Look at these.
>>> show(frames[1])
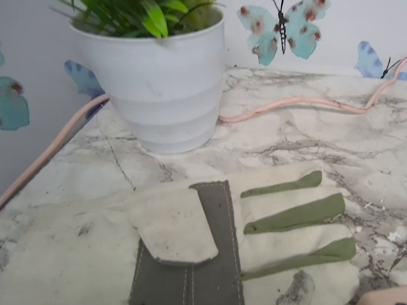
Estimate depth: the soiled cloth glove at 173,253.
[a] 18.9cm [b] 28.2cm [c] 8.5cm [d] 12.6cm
[a]
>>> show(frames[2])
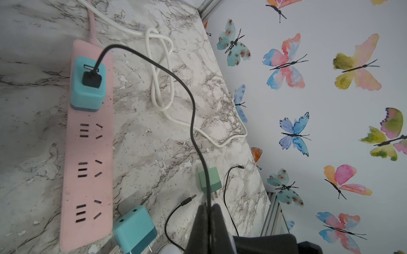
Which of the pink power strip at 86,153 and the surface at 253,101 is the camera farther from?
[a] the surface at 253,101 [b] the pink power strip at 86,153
[a]
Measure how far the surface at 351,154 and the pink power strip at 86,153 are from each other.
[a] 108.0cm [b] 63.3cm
[b]
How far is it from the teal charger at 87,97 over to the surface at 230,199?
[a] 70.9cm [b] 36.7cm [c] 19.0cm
[b]
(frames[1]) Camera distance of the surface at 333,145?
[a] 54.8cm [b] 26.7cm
[b]
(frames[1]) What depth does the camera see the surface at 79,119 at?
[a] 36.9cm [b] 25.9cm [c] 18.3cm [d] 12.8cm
[a]
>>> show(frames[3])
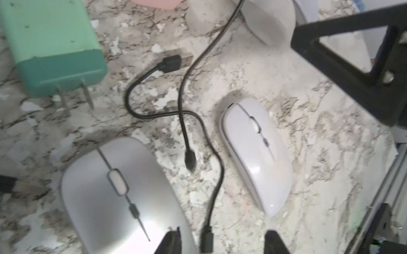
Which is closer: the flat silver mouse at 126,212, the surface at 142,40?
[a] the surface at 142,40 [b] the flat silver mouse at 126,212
[b]
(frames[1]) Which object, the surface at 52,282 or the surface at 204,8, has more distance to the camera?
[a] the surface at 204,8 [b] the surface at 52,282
[a]
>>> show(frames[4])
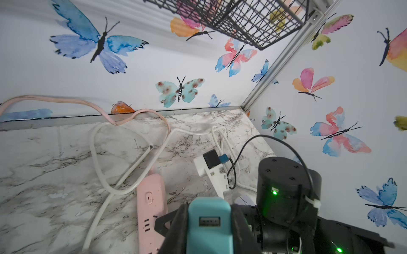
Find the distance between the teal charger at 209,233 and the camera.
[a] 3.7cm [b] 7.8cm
[b]
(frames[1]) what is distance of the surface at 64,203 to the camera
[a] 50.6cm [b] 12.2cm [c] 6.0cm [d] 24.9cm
[d]
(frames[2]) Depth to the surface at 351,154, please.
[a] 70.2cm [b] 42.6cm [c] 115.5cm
[b]
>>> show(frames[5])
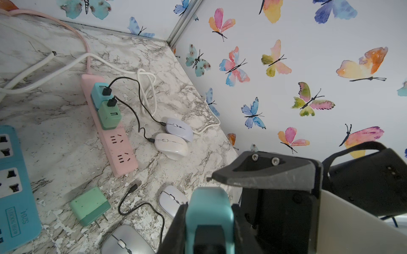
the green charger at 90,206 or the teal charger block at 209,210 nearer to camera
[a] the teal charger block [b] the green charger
[a]
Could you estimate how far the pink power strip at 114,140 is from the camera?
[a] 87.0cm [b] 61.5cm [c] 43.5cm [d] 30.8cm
[d]
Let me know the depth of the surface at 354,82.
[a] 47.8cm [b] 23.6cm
[a]
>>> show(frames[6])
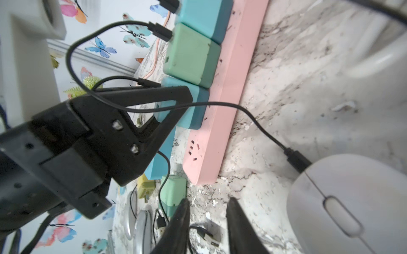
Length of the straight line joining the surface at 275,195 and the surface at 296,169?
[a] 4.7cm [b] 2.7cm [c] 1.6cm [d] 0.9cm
[b]
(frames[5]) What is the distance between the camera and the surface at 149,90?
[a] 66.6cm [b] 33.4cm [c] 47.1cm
[c]
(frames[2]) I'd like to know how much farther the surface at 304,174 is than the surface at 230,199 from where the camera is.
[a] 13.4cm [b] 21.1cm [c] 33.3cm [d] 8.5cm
[a]
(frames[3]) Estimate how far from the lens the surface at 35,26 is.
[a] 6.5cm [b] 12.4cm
[b]
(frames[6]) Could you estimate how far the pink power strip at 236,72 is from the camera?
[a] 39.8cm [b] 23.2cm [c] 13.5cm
[c]
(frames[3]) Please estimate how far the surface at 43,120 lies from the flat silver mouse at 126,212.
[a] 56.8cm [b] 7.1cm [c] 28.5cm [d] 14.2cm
[b]
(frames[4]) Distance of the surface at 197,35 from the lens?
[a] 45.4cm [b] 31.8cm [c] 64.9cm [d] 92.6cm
[b]
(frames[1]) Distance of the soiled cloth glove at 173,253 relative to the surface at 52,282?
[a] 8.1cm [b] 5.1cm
[a]
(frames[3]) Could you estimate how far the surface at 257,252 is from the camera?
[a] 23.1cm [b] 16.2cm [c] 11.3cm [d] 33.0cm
[a]
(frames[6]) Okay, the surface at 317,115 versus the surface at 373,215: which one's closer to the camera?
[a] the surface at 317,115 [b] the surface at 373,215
[b]
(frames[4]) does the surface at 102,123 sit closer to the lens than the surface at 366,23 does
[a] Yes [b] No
[a]
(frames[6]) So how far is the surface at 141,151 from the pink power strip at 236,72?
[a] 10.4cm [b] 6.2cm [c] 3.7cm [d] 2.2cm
[a]
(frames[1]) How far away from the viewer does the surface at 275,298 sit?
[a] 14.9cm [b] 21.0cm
[a]
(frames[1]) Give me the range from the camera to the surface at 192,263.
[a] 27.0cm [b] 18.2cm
[b]
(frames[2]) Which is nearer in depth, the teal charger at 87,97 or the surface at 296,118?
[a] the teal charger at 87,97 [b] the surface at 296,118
[a]
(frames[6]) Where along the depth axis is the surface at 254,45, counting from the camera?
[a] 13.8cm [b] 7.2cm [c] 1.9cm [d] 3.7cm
[a]
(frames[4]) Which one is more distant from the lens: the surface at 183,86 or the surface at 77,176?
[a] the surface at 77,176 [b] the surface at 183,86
[b]
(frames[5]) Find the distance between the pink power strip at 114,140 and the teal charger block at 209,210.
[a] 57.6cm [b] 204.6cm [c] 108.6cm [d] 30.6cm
[d]
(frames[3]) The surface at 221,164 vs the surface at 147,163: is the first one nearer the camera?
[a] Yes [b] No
[b]
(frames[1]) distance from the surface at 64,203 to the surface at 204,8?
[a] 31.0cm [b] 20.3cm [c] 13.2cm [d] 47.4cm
[b]
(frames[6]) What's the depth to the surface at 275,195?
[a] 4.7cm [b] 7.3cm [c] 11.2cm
[c]
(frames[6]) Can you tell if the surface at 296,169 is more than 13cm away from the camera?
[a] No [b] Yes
[a]
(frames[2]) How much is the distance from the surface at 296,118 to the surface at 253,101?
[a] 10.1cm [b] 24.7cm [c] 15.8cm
[c]
